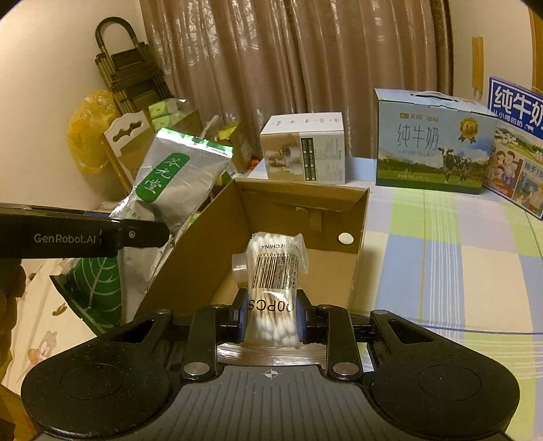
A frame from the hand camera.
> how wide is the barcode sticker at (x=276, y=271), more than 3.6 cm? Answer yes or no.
No
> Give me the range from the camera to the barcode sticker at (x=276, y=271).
Depth: 13.4 cm.
